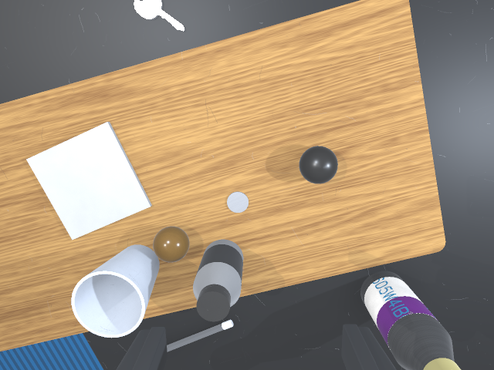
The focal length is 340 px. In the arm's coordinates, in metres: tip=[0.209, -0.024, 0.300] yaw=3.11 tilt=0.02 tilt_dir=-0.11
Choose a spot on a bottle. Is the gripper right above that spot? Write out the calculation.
Bottle: at (218, 280)
Spot straight below the gripper: (254, 193)
Gap right in the image: about -0.035 m
Gap up in the image: about -0.062 m
Image right, in the arm's axes = (cos(yaw), sin(yaw)) = (cos(3.11), sin(3.11)) = (-1.000, 0.032)
Image up, in the arm's axes = (-sin(yaw), cos(yaw)) = (-0.032, -1.000)
Move = gap right * image right + gap up * image up = -0.035 * (-1.000, 0.032) + (-0.062) * (-0.032, -1.000) = (0.037, 0.061) m
Goal = tip + move = (0.209, -0.024) + (0.037, 0.061) = (0.246, 0.037) m
Length of the move = sqrt(0.037^2 + 0.061^2) = 0.071 m
Lined up (within 0.02 m)? 0.071 >= 0.02, so no
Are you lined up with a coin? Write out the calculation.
Coin: at (238, 202)
Spot straight below the gripper: (254, 193)
Gap right in the image: about -0.020 m
Gap up in the image: about -0.010 m
Image right, in the arm's axes = (cos(yaw), sin(yaw)) = (cos(3.11), sin(3.11)) = (-1.000, 0.032)
Image up, in the arm's axes = (-sin(yaw), cos(yaw)) = (-0.032, -1.000)
Move = gap right * image right + gap up * image up = -0.020 * (-1.000, 0.032) + (-0.010) * (-0.032, -1.000) = (0.020, 0.009) m
Goal = tip + move = (0.209, -0.024) + (0.020, 0.009) = (0.229, -0.015) m
Length of the move = sqrt(0.020^2 + 0.009^2) = 0.022 m
Lined up (within 0.02 m)? 0.022 >= 0.02, so no
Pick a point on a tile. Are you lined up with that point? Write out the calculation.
Tile: at (89, 180)
Spot straight below the gripper: (254, 193)
Gap right in the image: about -0.185 m
Gap up in the image: about 0.019 m
Image right, in the arm's axes = (cos(yaw), sin(yaw)) = (cos(3.11), sin(3.11)) = (-1.000, 0.032)
Image up, in the arm's axes = (-sin(yaw), cos(yaw)) = (-0.032, -1.000)
Move = gap right * image right + gap up * image up = -0.185 * (-1.000, 0.032) + 0.019 * (-0.032, -1.000) = (0.184, -0.025) m
Goal = tip + move = (0.209, -0.024) + (0.184, -0.025) = (0.393, -0.049) m
Length of the move = sqrt(0.184^2 + (-0.025)^2) = 0.186 m
Lined up (within 0.02 m)? 0.186 >= 0.02, so no
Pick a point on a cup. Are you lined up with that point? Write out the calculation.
Cup: at (114, 295)
Spot straight below the gripper: (254, 193)
Gap right in the image: about -0.156 m
Gap up in the image: about -0.104 m
Image right, in the arm's axes = (cos(yaw), sin(yaw)) = (cos(3.11), sin(3.11)) = (-1.000, 0.032)
Image up, in the arm's axes = (-sin(yaw), cos(yaw)) = (-0.032, -1.000)
Move = gap right * image right + gap up * image up = -0.156 * (-1.000, 0.032) + (-0.104) * (-0.032, -1.000) = (0.159, 0.099) m
Goal = tip + move = (0.209, -0.024) + (0.159, 0.099) = (0.368, 0.075) m
Length of the move = sqrt(0.159^2 + 0.099^2) = 0.187 m
Lined up (within 0.02 m)? 0.187 >= 0.02, so no
